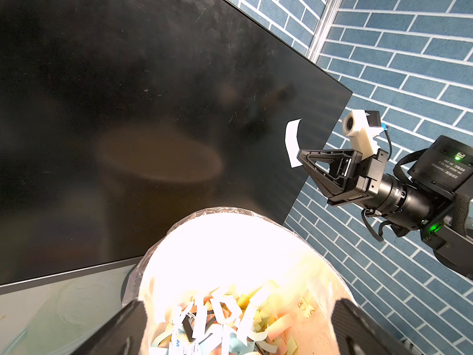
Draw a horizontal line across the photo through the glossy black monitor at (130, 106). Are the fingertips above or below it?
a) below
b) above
a) below
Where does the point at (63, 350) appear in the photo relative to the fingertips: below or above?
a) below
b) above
a) below
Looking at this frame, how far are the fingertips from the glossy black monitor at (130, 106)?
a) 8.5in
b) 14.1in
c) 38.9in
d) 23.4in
a) 8.5in
